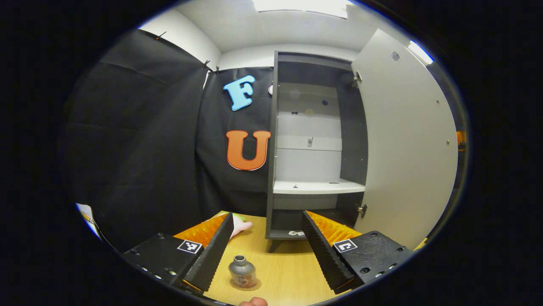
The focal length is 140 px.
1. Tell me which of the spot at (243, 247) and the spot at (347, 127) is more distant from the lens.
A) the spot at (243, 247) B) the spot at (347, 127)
B)
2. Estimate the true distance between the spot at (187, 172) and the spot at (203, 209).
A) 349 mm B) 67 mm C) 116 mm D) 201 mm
A)
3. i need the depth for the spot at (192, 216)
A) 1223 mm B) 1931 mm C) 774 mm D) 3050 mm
C)
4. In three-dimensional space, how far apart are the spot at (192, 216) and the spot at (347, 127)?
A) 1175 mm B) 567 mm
A)
